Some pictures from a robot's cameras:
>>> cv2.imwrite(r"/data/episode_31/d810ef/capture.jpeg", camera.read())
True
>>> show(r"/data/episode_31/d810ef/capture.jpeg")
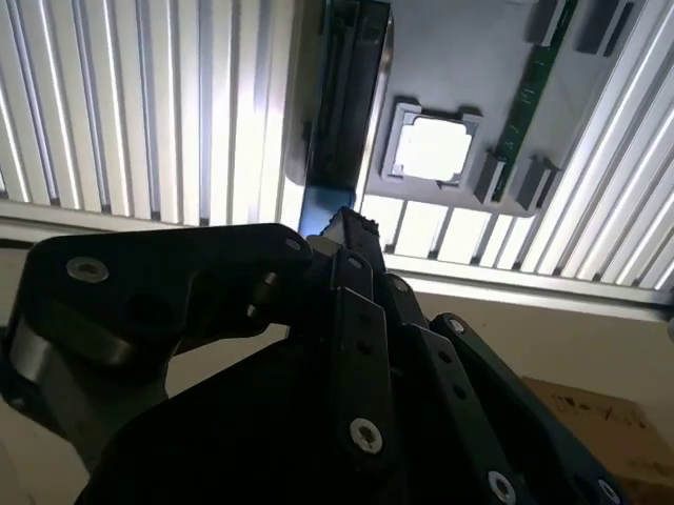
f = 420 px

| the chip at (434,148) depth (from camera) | 29 cm. |
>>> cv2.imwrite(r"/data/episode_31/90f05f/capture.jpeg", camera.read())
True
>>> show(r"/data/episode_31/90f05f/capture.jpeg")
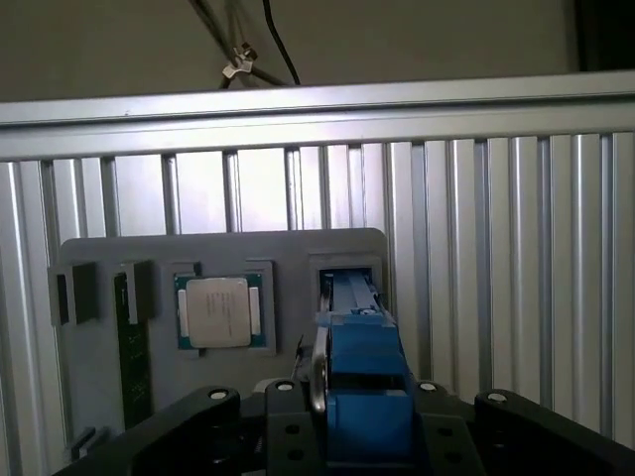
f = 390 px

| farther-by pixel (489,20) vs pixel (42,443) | 78 cm. |
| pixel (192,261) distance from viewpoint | 24 cm. |
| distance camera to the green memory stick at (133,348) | 23 cm. |
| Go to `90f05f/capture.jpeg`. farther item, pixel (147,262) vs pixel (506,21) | Pixel (506,21). |
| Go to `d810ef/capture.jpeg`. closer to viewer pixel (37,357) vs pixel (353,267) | Pixel (37,357). |
